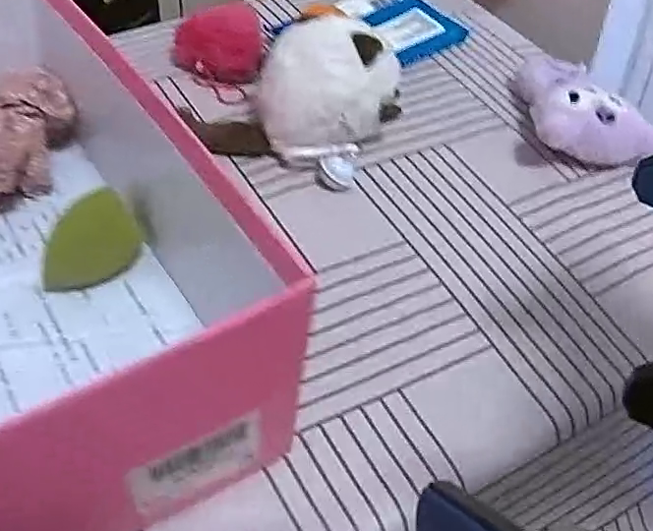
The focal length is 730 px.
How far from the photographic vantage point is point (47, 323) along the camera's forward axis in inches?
12.90

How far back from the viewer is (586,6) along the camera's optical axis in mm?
968

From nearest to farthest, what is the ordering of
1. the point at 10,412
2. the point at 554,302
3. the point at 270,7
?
the point at 10,412
the point at 554,302
the point at 270,7

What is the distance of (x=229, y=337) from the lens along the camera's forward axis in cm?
20.7

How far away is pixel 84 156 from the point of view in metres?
0.411

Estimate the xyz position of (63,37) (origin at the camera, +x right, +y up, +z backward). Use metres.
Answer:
(-0.135, 0.123, -0.358)

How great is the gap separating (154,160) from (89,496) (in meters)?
0.144

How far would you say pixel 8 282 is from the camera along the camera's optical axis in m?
0.344

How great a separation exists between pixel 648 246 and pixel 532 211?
0.249 ft

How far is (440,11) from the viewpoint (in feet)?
1.902

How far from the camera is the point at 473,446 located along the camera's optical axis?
31.2 centimetres

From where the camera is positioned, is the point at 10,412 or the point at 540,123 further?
the point at 540,123

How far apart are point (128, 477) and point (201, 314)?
109 millimetres

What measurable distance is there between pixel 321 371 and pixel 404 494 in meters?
0.070

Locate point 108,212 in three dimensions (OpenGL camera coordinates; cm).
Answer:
(-10.3, 2.6, -33.9)

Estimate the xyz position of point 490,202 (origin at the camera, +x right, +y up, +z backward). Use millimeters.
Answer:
(97, 37, -423)

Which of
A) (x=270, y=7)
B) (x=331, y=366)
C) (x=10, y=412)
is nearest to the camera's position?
(x=10, y=412)

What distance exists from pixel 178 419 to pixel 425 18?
412mm

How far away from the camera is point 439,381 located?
0.334 m

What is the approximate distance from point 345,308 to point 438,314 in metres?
0.046

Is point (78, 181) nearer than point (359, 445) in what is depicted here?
No

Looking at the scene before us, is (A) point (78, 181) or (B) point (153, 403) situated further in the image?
(A) point (78, 181)

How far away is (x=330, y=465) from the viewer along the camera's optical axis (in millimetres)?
300
